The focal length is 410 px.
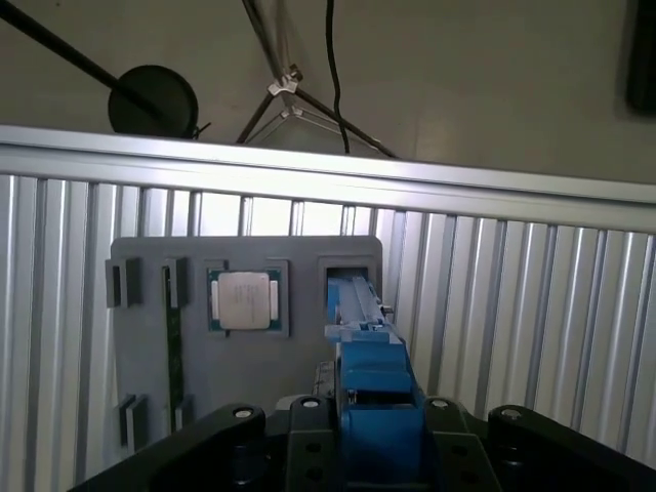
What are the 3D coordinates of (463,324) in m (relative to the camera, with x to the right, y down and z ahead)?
(0.107, 0.057, 0.318)

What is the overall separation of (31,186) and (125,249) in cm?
9.3

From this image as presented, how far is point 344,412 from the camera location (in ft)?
0.357

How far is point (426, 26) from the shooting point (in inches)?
42.96

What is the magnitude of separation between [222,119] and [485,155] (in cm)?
71.5

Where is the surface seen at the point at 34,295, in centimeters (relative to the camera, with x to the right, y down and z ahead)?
(-22.8, 3.4, 31.2)

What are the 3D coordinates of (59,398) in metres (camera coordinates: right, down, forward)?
(-0.210, 0.115, 0.315)

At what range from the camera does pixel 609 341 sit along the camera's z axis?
32.0 centimetres

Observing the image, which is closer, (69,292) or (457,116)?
(69,292)

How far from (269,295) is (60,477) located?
0.224 metres

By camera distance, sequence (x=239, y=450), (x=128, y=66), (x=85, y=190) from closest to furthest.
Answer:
(x=239, y=450)
(x=85, y=190)
(x=128, y=66)

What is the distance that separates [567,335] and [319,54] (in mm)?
990

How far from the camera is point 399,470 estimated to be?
10.7 cm

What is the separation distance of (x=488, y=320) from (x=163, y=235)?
0.854 feet

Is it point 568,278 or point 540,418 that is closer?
point 540,418

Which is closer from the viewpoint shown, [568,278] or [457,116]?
[568,278]

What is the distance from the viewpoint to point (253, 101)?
108.3 cm

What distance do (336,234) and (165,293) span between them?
132 millimetres

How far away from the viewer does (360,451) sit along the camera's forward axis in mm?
107

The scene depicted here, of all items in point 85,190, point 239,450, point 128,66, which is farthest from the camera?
point 128,66

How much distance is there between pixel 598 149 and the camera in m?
1.102

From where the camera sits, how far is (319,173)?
31.0cm

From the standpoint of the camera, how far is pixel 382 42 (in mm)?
1088
